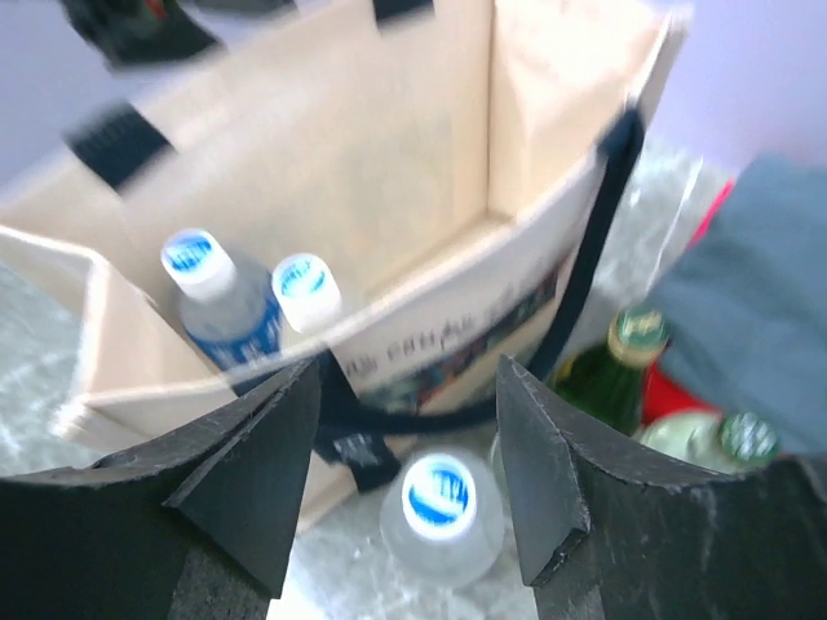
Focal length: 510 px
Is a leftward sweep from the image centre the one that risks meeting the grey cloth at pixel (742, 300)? No
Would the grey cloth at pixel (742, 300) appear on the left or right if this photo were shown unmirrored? Right
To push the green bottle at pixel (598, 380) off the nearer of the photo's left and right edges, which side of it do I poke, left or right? Left
